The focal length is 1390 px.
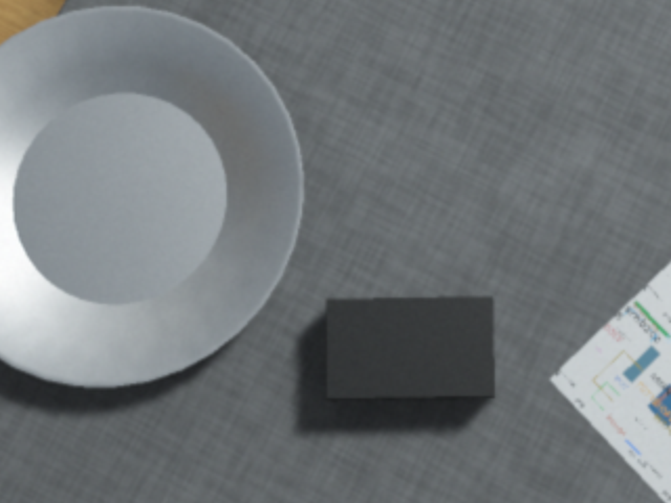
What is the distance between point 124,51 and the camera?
747 mm

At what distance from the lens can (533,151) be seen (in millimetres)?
733

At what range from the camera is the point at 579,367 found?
716 millimetres

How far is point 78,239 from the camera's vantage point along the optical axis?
74.6 cm

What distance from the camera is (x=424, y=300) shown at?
0.698 metres

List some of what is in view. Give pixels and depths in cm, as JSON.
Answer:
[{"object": "plate", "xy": [110, 195], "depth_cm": 74.7}, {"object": "block", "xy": [409, 348], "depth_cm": 69.6}]

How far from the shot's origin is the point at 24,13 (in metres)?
1.512

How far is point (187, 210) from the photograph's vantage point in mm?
742
